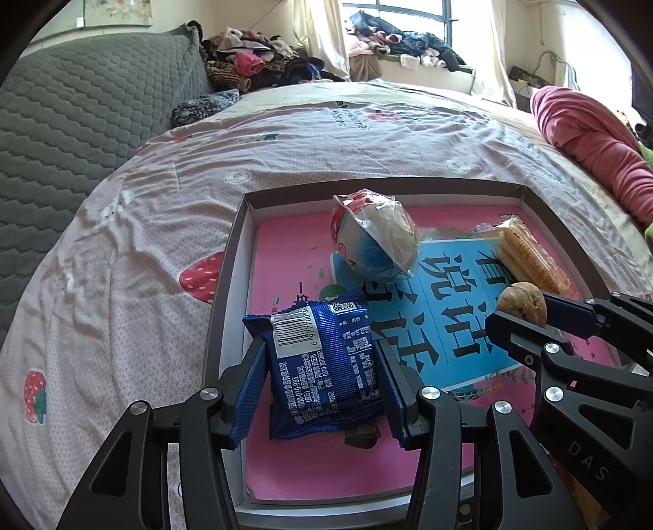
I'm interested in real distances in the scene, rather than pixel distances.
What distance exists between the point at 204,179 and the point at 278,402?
296 mm

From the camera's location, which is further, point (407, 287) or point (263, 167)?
point (263, 167)

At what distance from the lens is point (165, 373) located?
13.7 cm

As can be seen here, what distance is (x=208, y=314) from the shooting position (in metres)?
0.17

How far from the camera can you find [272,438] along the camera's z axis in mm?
109

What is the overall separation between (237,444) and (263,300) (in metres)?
0.11

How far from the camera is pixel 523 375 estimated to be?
0.12m

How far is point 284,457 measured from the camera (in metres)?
0.10

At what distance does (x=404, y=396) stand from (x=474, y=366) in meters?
0.08

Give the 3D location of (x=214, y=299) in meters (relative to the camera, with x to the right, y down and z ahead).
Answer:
(-0.062, 0.011, 0.136)

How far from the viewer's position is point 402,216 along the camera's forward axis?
0.15 meters

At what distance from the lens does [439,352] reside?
135 mm

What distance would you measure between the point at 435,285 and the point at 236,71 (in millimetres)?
1557

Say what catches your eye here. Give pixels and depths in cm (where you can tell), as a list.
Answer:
- blue snack packet (323, 359): 11.4 cm
- strawberry-print bedsheet (143, 245): 21.8 cm
- grey quilted headboard (81, 102)
- pink blanket (592, 143)
- walnut (525, 304): 10.2 cm
- orange biscuit packet (531, 257): 14.1 cm

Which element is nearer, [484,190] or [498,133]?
[484,190]

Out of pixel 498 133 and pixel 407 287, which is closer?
pixel 407 287

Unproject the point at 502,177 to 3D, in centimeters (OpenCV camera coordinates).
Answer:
(23.9, -13.7, 25.3)

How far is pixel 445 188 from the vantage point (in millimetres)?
213
